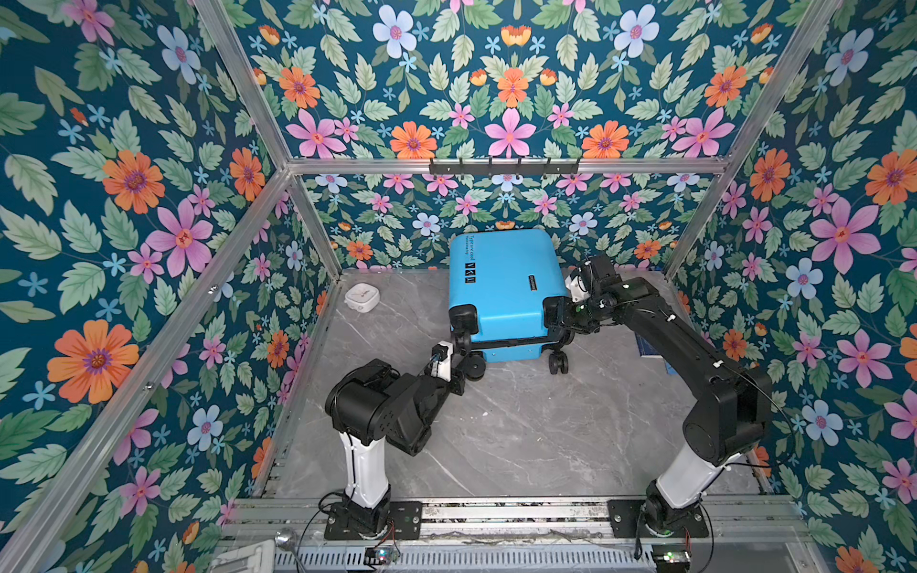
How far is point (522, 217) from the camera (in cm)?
109.0
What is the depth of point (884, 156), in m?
0.599
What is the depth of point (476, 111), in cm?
84.7
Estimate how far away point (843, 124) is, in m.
0.662
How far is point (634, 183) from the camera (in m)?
1.007
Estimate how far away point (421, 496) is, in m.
0.785
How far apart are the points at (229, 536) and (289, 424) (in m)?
0.252
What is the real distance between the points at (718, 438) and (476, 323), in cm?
52.6
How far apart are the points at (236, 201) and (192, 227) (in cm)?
14.4
